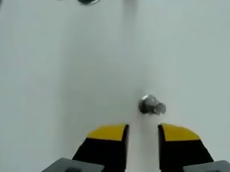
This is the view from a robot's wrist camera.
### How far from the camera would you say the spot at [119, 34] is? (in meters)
0.168 m

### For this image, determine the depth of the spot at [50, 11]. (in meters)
0.174 m

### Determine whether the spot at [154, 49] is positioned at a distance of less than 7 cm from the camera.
Nope

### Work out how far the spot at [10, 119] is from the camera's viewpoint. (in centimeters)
16.9 cm

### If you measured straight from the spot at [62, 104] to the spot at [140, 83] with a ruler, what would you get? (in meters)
0.086 m

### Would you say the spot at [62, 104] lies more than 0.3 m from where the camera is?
Nope

